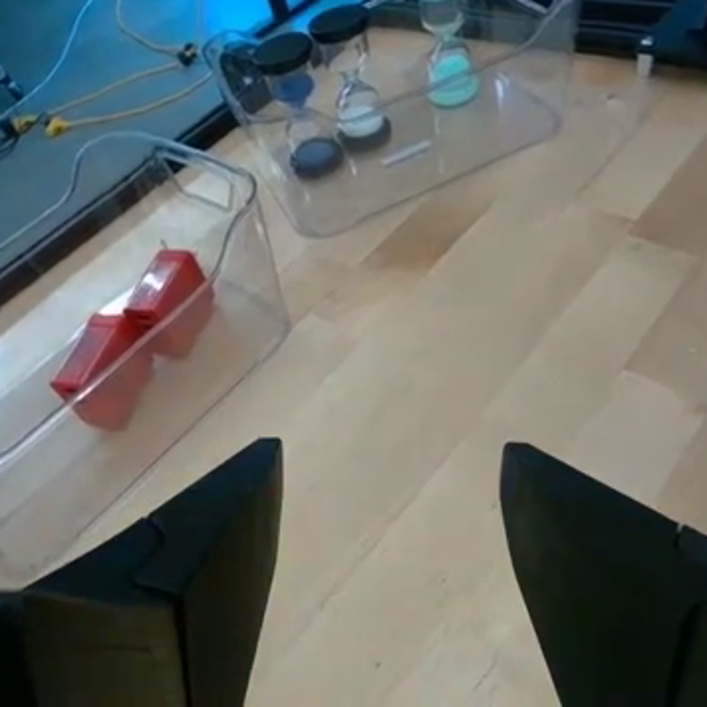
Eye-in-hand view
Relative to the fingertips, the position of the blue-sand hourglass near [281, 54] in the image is higher.
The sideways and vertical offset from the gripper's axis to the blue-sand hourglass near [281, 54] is 4.7 centimetres to the left and 10.3 centimetres up.
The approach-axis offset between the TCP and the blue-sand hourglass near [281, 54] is 41.8 centimetres.
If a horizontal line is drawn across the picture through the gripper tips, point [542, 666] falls below it.
